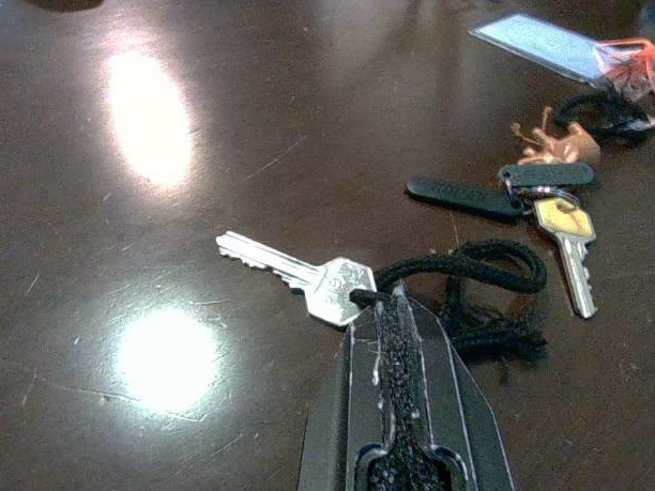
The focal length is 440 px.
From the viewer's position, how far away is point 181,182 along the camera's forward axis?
15.6cm

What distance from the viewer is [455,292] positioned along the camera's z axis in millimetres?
114

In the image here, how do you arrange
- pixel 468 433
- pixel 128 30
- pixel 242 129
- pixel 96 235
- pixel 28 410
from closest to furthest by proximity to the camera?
pixel 468 433 → pixel 28 410 → pixel 96 235 → pixel 242 129 → pixel 128 30

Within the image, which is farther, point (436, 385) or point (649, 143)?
point (649, 143)

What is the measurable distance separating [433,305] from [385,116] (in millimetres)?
109

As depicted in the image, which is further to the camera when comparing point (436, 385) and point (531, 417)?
point (531, 417)

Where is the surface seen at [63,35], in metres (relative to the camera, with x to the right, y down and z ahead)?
(-0.141, -0.112, 0.229)

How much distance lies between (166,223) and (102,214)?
22 mm

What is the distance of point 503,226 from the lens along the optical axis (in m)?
0.154

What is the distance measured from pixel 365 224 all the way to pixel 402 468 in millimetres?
93

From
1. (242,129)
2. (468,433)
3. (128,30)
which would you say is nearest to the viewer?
(468,433)

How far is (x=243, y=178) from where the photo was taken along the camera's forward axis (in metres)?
0.160

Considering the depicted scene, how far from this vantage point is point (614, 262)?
0.145 meters

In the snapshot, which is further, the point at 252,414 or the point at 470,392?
the point at 252,414

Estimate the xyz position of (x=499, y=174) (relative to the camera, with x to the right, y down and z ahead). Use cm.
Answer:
(6.6, -2.7, 16.6)

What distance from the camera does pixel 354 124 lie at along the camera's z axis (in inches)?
7.40

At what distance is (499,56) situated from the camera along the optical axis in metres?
0.246

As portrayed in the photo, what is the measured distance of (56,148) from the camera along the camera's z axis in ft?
0.540

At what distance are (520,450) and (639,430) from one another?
0.104ft

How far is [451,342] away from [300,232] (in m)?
0.069

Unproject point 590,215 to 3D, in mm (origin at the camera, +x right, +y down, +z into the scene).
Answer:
(97, -11, 160)

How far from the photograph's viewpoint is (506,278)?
0.108 m

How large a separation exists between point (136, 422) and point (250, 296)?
0.043m
